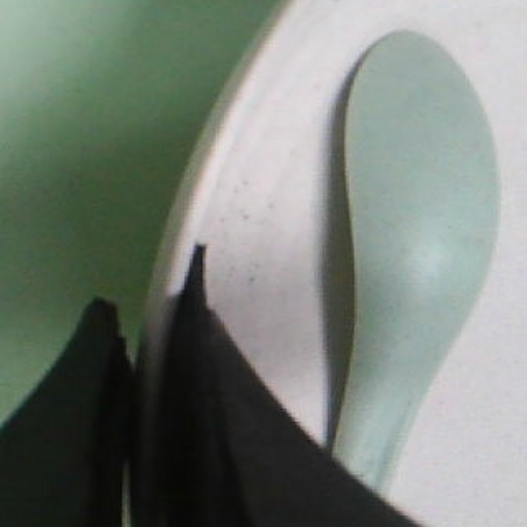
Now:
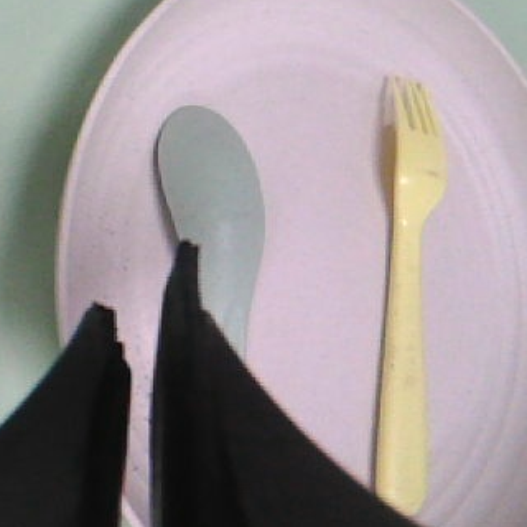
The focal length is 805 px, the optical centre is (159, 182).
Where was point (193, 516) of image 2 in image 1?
on the gripper
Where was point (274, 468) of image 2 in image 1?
on the gripper
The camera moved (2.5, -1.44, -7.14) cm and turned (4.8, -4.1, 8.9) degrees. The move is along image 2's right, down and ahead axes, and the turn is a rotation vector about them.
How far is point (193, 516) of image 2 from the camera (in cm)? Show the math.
In image 1: it moves with the camera, so can't triangulate
Estimated depth ≈ 7.4 cm
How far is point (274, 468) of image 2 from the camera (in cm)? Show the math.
In image 1: it moves with the camera, so can't triangulate
Estimated depth ≈ 7.3 cm
